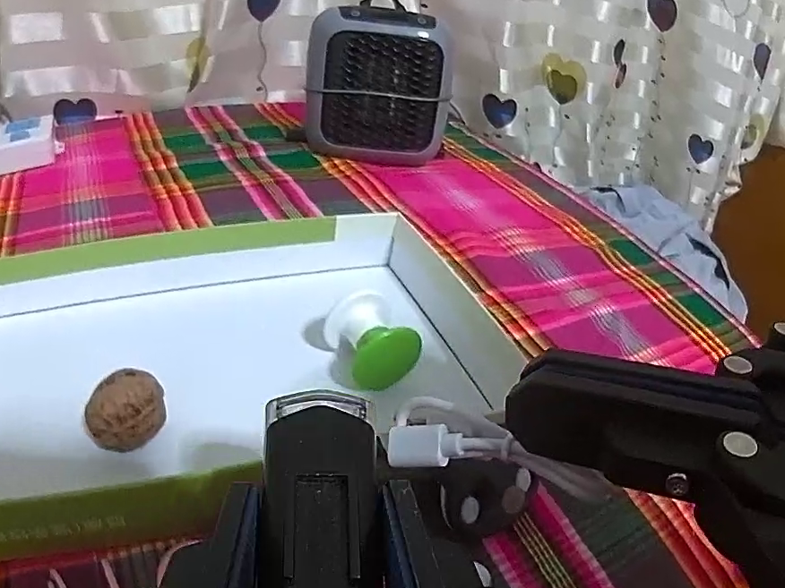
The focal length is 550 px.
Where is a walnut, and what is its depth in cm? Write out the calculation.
Position in the image: (125, 413)
Edge pixels: (108, 376), (142, 444)
Apparent span = √((142 − 108)² + (444 − 376)²) = 76 px
Actual span ≈ 2.8 cm
Depth = focal length × actual span ÷ apparent span = 550 × 2.8 ÷ 76 = 20.3 cm
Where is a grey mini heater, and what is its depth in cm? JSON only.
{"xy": [379, 66], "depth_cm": 39.0}
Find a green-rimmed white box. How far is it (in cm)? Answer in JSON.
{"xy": [1, 470], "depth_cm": 18.9}
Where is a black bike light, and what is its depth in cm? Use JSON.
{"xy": [319, 539], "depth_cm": 10.5}
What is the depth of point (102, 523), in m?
0.160
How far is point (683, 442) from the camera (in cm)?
8.4
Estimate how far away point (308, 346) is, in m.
0.260
